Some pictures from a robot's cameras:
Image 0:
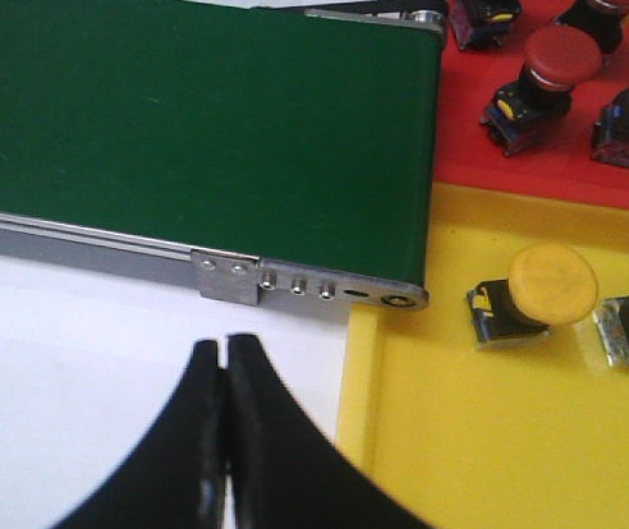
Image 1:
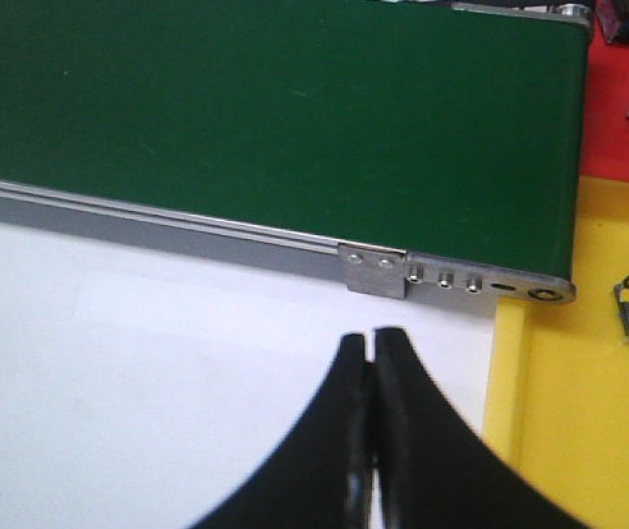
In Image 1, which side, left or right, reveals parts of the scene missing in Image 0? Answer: left
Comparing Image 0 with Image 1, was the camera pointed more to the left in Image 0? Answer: no
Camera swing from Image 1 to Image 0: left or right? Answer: right
